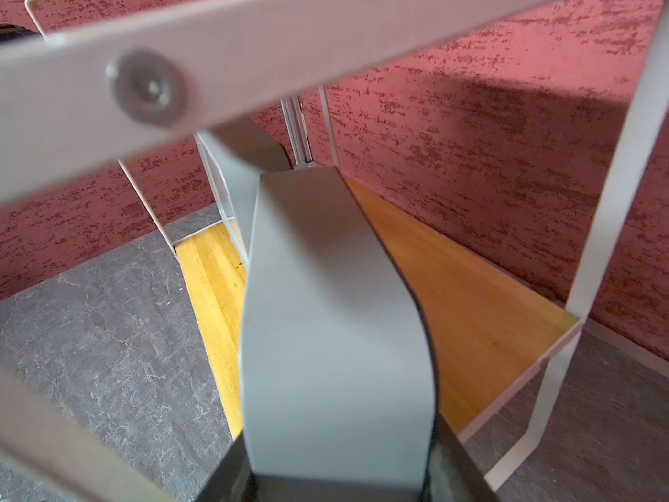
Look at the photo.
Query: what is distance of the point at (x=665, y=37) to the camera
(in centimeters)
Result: About 10.9 centimeters
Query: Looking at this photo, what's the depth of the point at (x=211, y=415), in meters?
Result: About 0.369 meters
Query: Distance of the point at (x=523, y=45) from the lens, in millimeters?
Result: About 313 millimeters
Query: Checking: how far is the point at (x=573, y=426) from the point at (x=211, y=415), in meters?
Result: About 0.366 meters
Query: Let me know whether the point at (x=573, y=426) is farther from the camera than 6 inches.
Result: Yep
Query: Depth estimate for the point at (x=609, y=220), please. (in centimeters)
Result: About 15.1 centimeters
